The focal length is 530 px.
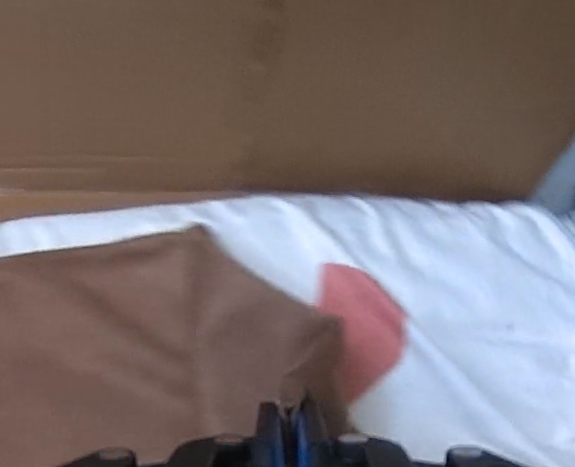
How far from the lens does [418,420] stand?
22.0cm

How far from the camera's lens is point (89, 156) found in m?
0.309

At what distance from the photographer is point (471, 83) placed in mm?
290

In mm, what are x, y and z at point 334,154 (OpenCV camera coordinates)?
(29, -49, 326)

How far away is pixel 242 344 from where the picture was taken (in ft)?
0.732

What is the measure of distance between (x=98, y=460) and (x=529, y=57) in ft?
0.972

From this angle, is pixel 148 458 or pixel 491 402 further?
pixel 491 402

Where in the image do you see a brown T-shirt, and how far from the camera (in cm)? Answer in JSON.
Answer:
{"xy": [5, 359], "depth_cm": 19.0}

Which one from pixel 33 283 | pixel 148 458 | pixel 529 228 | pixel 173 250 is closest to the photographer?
pixel 148 458

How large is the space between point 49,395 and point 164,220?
0.123 meters

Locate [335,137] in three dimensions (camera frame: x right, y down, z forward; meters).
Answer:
(0.029, -0.059, 0.316)

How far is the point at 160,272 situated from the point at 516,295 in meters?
0.201

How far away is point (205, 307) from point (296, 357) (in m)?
0.046

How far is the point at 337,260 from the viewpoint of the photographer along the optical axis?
28.2cm

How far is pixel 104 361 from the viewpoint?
202 millimetres

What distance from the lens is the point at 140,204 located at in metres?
0.310

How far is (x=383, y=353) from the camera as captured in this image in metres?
0.244
